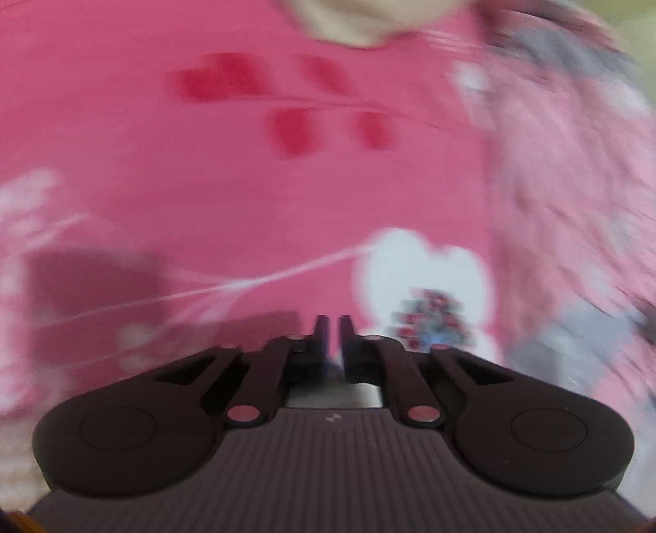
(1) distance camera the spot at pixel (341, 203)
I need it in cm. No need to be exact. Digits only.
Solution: 31
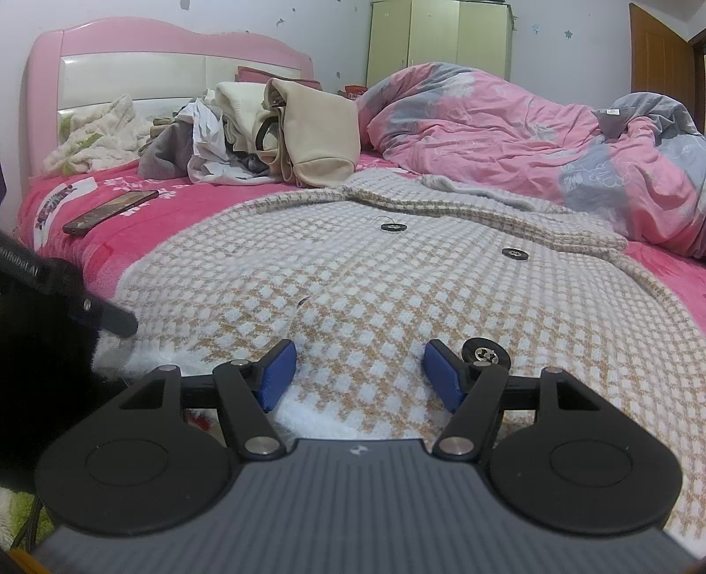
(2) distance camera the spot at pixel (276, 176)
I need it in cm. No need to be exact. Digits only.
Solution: 61
